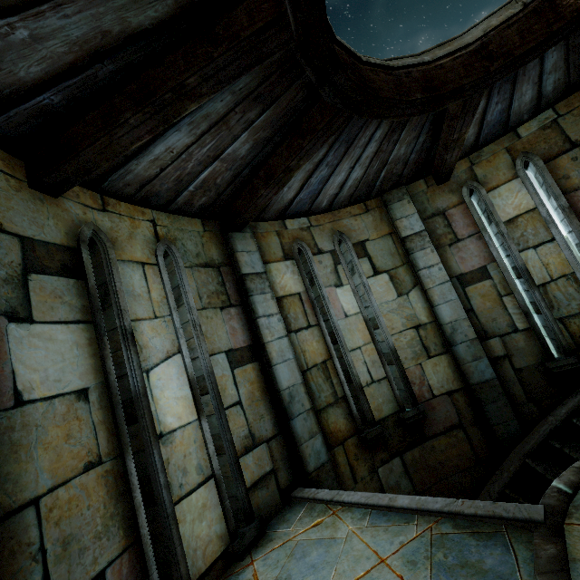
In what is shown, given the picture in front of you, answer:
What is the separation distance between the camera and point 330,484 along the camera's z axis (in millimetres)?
4051

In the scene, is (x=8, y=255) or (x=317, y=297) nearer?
(x=8, y=255)

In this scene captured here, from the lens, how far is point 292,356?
14.7 feet

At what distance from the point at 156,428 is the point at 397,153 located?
5.00 metres

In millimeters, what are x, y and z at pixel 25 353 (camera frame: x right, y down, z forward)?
(-1861, 450, 2043)

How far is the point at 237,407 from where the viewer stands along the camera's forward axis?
371 cm

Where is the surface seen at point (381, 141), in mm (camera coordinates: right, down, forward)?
(1334, -2150, 4207)

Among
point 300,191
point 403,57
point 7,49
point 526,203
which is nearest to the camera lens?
point 7,49

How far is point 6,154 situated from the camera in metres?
2.49

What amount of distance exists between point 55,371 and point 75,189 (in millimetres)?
1923

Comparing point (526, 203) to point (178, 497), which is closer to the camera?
point (178, 497)

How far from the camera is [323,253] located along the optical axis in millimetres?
5625

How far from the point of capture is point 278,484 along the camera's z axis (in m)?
3.71

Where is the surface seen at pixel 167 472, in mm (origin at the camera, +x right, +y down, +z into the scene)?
(-1156, 1719, 2730)

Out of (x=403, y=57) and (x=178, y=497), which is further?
(x=403, y=57)

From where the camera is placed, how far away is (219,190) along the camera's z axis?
400 cm

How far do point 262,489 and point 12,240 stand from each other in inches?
141

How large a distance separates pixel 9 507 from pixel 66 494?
1.16ft

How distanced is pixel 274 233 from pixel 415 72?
3.04 meters

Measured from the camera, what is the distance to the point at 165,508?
2.56m

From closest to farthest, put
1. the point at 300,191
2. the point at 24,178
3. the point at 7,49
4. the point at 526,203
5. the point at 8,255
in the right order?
the point at 7,49 < the point at 8,255 < the point at 24,178 < the point at 300,191 < the point at 526,203

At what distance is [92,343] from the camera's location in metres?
2.57

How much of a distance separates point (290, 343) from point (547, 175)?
17.3ft
